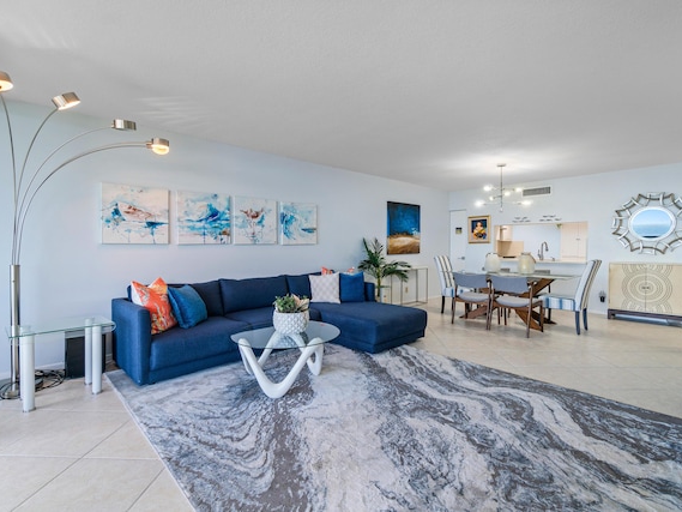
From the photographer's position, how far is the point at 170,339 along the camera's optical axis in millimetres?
3059

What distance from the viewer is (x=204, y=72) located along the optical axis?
2.60m

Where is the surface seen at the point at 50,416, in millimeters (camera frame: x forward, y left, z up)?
(2508, 2028, -1124)

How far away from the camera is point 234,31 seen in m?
2.10

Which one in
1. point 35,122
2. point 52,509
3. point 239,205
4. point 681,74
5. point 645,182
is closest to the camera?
point 52,509

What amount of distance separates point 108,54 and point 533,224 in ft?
23.7

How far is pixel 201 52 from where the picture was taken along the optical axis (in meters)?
2.32

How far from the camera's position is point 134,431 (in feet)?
7.57

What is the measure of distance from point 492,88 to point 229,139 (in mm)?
2974

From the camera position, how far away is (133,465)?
1943 mm

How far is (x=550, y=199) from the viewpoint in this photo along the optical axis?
254 inches

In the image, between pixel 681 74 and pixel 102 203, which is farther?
pixel 102 203

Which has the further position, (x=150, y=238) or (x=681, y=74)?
(x=150, y=238)

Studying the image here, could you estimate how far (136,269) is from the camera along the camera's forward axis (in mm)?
3873

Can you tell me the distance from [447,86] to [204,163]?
9.73 feet

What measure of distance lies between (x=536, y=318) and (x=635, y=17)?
4195 mm

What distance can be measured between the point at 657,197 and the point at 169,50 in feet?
22.4

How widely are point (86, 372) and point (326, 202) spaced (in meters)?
3.73

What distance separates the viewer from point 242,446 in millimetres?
2121

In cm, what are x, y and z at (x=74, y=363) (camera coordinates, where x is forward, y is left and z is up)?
(319, 237, -96)

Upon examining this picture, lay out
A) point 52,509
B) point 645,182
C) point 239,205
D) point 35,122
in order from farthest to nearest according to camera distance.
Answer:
point 645,182
point 239,205
point 35,122
point 52,509

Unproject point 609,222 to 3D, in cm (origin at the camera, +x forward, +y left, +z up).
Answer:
(580, -456, 57)
